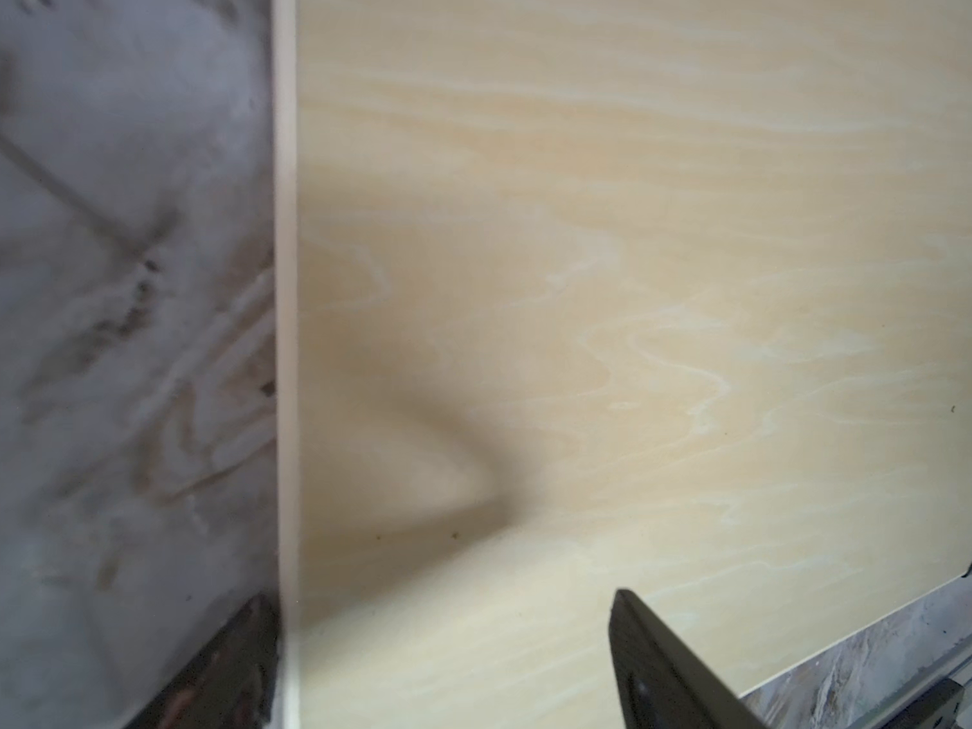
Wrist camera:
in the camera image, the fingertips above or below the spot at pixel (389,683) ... above
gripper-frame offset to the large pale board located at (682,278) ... 6.5 cm to the right, 5.4 cm up, 5.5 cm forward
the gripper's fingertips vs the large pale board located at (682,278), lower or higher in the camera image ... lower
